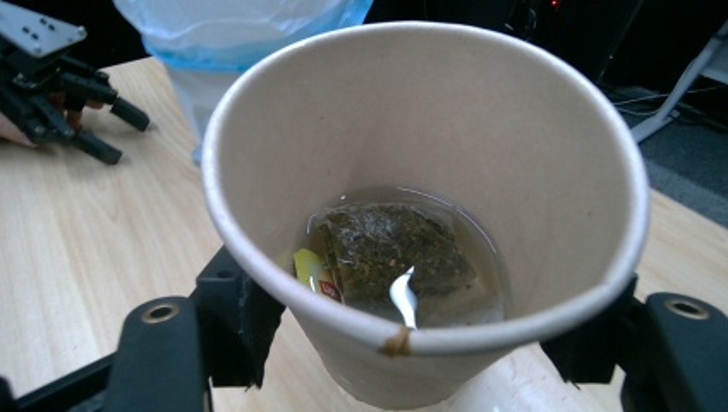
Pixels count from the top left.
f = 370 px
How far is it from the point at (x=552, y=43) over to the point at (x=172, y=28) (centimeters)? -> 211.7 cm
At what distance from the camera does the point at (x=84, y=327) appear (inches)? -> 10.9 in
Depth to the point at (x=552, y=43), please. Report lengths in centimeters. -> 192.8 cm
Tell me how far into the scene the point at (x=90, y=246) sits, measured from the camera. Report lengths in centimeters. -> 32.7 cm
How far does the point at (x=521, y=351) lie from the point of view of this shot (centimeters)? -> 27.9 cm
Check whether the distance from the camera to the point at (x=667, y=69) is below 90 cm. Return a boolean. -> false
